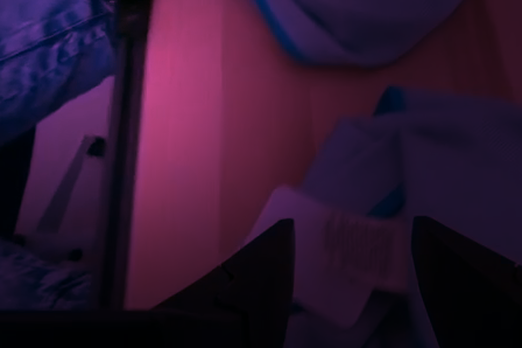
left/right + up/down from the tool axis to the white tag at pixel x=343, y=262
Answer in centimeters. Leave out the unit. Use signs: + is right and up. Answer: -0.1, -2.0
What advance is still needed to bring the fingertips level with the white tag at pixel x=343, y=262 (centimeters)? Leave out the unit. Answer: 1.4
